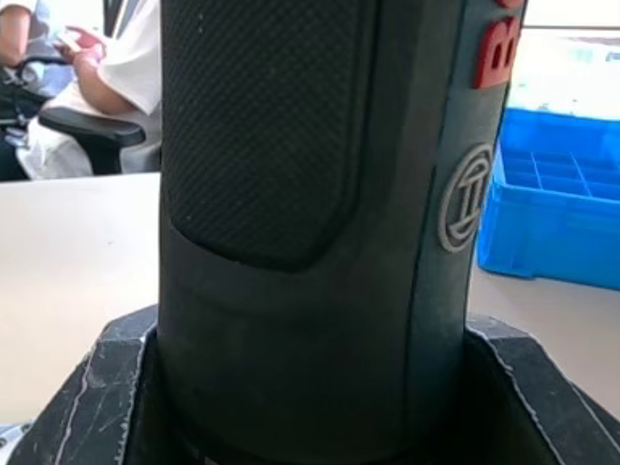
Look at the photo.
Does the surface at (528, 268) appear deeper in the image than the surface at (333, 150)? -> Yes
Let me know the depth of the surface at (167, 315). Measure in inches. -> 2.8
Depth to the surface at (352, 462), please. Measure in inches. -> 2.7
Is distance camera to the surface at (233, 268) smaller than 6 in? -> Yes
